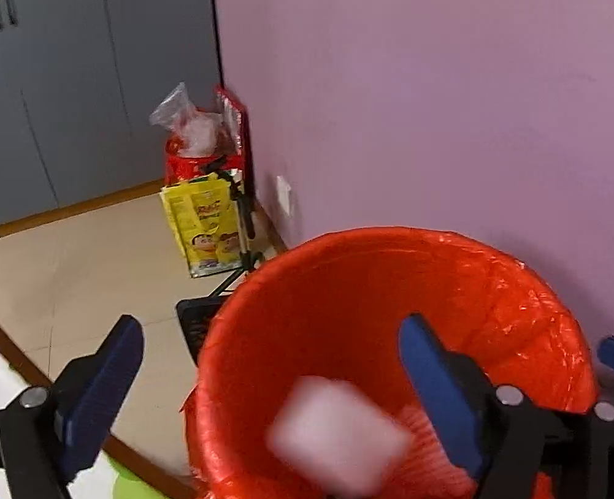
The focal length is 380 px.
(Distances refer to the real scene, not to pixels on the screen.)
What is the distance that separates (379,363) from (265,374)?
155 millimetres

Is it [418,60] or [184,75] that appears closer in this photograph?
[418,60]

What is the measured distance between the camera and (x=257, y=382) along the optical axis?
245 millimetres

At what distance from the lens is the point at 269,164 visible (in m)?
1.108

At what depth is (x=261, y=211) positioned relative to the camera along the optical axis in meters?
1.378

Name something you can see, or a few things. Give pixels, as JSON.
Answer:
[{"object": "white foam block", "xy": [338, 434]}]

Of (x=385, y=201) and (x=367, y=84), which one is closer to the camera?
(x=367, y=84)

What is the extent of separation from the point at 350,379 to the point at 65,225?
1534 millimetres

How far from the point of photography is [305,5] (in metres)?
0.581

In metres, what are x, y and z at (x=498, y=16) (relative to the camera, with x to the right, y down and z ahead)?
(0.176, -0.199, 0.255)

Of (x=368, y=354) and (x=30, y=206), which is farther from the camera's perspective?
(x=30, y=206)

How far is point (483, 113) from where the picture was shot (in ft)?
1.056

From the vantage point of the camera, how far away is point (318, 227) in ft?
2.846

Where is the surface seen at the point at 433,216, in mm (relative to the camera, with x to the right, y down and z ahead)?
(159, -40, 455)

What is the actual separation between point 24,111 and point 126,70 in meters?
0.451

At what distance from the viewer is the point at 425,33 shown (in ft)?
1.151

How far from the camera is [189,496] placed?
0.604ft

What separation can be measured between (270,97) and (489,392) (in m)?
0.962
